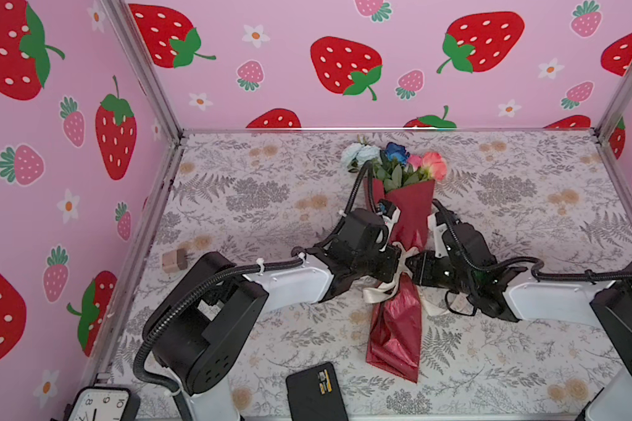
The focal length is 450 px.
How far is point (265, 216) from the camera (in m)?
1.068
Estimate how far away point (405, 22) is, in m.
1.035
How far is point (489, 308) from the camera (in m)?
0.693
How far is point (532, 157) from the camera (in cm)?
119.3
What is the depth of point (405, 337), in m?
0.854
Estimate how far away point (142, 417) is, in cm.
79.5
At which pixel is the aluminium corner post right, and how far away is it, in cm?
(607, 123), 124.2 cm
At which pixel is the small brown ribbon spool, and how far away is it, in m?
(179, 256), 0.988 m
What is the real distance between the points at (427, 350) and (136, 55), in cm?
91.6
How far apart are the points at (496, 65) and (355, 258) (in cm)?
66.6
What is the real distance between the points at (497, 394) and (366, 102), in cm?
74.7
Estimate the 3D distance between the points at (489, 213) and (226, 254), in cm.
61.7
